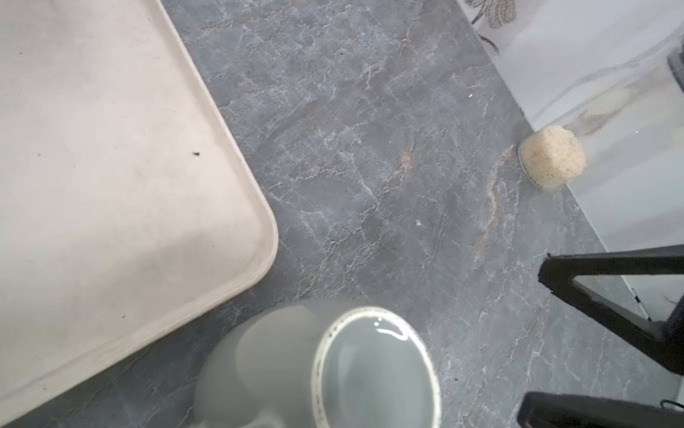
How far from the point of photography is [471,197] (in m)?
0.37

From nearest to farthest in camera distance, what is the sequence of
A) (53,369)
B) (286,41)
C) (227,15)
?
(53,369)
(227,15)
(286,41)

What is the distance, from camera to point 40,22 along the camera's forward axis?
0.20 m

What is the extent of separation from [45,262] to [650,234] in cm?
67.1

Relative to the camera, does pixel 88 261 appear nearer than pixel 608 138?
Yes

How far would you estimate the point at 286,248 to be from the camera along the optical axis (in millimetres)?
234

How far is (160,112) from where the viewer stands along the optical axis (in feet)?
0.71

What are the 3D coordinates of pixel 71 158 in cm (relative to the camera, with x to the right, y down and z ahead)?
(-14.4, -2.7, 17.8)

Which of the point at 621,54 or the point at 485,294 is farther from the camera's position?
the point at 621,54

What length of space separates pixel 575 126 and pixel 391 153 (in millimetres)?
343

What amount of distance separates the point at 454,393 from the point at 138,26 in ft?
1.06

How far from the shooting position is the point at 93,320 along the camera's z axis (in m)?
0.15

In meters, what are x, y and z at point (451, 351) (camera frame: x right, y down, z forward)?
(0.082, 0.100, 0.279)

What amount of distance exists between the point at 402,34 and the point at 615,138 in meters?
0.32

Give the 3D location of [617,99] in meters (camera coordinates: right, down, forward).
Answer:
(0.338, -0.128, 0.510)

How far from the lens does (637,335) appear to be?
20.3 centimetres

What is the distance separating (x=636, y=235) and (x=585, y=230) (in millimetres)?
130

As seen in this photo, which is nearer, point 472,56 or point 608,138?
point 472,56

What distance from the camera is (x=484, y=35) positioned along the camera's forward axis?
60.2 cm

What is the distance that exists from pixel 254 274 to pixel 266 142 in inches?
3.82

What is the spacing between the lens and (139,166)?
0.645 ft

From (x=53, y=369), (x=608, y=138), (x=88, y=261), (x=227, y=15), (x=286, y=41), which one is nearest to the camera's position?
(x=53, y=369)

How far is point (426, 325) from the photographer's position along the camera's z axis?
0.904 ft
